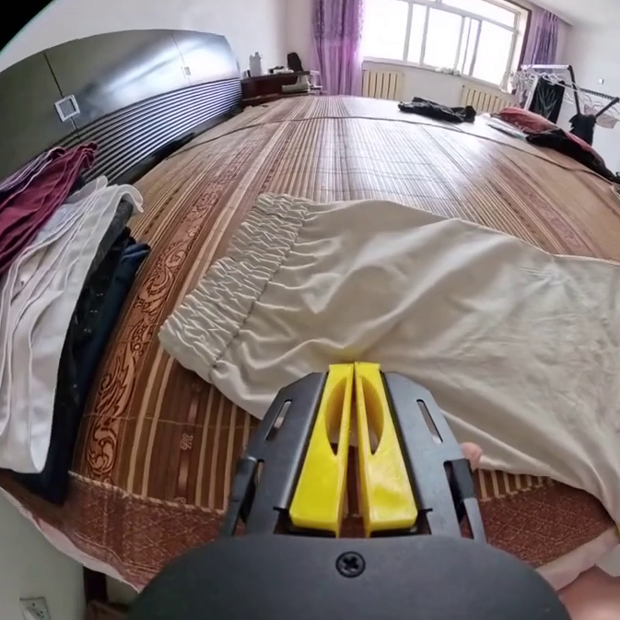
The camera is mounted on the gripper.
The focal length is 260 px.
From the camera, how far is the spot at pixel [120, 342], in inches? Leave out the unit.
18.3
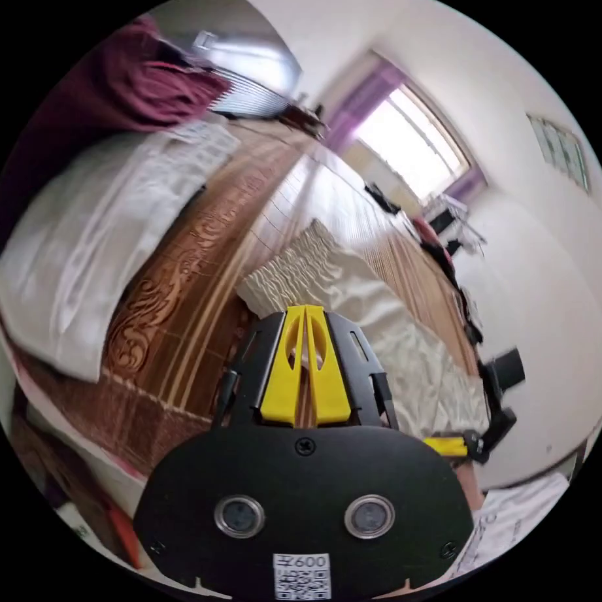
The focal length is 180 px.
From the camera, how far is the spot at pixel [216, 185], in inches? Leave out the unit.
22.7
